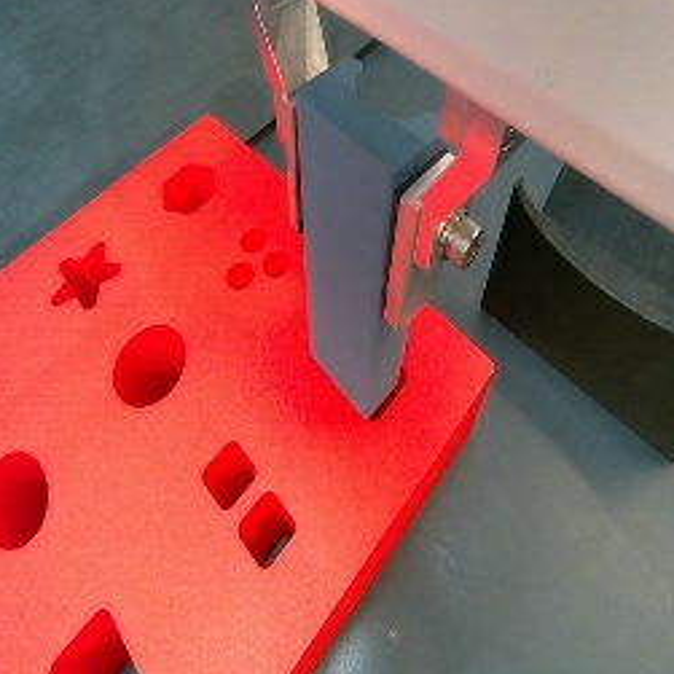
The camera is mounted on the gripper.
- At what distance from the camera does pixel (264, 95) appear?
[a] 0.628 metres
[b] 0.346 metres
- [b] 0.346 metres
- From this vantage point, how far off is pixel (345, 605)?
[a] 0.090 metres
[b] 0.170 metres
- [b] 0.170 metres
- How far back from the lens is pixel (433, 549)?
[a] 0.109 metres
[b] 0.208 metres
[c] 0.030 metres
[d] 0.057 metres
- [b] 0.208 metres
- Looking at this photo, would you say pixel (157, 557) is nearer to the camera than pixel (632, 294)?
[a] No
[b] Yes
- [b] Yes
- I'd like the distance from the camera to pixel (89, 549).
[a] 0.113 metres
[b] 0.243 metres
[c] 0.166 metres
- [c] 0.166 metres
